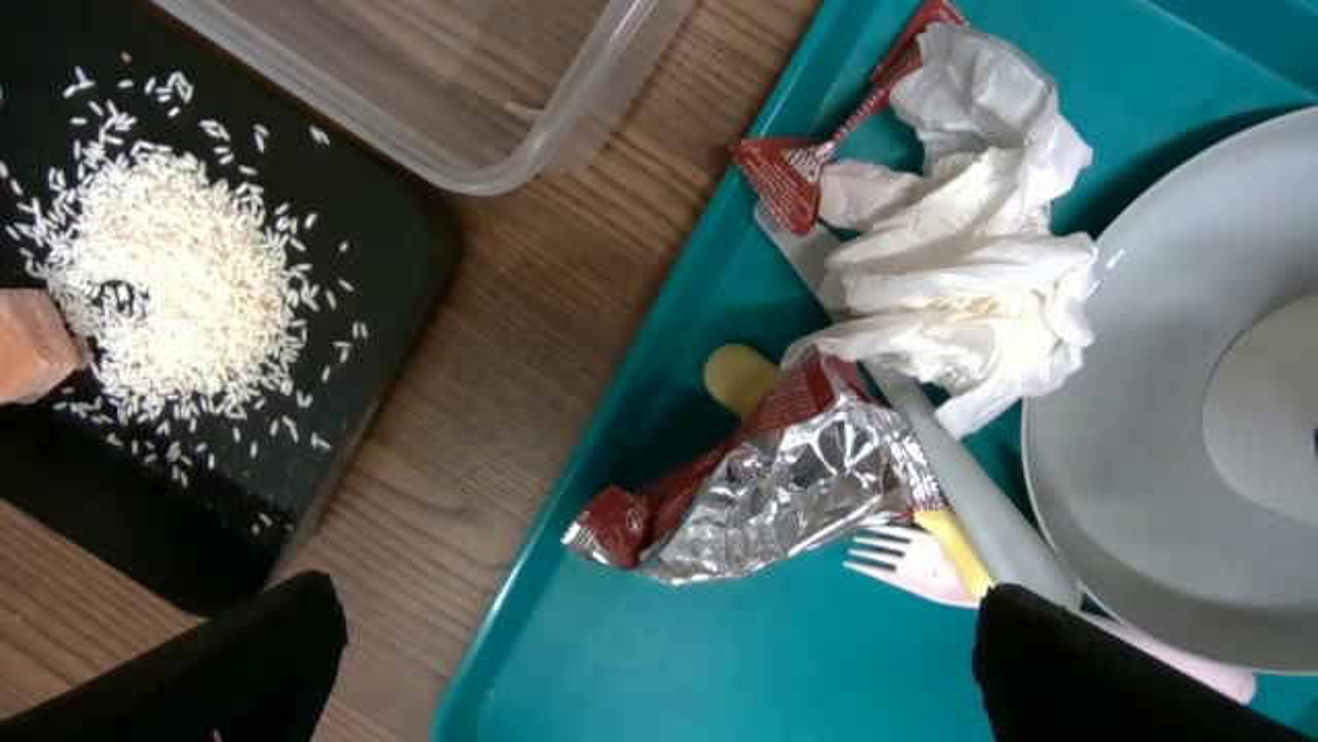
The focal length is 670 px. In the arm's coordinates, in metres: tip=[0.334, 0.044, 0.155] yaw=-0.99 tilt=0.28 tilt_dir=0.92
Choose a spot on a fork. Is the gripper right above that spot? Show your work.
Fork: at (903, 559)
Where the gripper would land: (700, 386)
Error right in the image ≈ 0.077 m
Error up in the image ≈ -0.063 m
Image right, in the arm's axes = (cos(yaw), sin(yaw)) = (cos(-0.99), sin(-0.99)) = (0.549, -0.836)
Image up, in the arm's axes = (-sin(yaw), cos(yaw)) = (0.836, 0.549)
Move = error right × image right + error up × image up = 0.077 × (0.549, -0.836) + (-0.063) × (0.836, 0.549) = (-0.010, -0.099) m
Target = tip + move = (0.334, 0.044) + (-0.010, -0.099) = (0.324, -0.055) m
Distance to move = √((-0.010)² + (-0.099)²) = 0.100 m
Lined up (within 0.02 m)? 0.100 ≥ 0.02, so no
